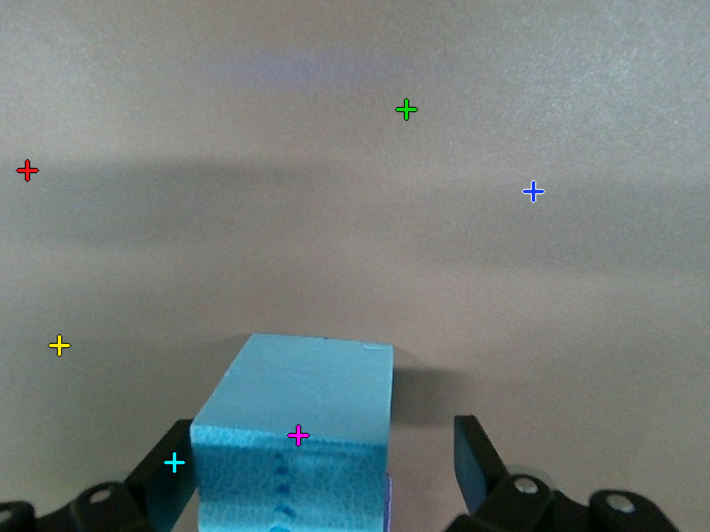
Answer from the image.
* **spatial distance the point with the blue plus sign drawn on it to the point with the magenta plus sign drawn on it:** 117 mm
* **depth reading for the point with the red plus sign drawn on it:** 172 mm
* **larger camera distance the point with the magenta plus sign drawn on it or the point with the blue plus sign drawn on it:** The point with the blue plus sign drawn on it
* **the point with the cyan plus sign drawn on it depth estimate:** 126 mm
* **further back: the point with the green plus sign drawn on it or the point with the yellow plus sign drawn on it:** The point with the yellow plus sign drawn on it
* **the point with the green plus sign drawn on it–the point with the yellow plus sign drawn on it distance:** 185 mm
